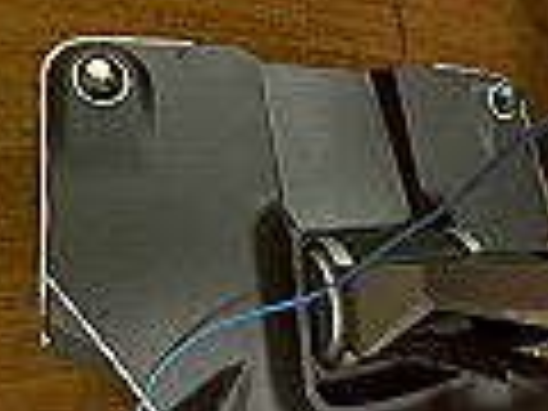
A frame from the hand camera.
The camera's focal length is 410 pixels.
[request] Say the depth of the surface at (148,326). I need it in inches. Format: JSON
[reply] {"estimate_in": 15.7}
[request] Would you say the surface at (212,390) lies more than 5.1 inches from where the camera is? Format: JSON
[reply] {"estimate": false}
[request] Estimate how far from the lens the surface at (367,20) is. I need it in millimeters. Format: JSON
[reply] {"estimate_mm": 704}
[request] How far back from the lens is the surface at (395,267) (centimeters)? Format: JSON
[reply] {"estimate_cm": 31.2}
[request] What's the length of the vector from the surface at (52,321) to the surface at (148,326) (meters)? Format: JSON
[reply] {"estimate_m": 0.082}
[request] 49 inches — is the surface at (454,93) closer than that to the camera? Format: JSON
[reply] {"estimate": true}
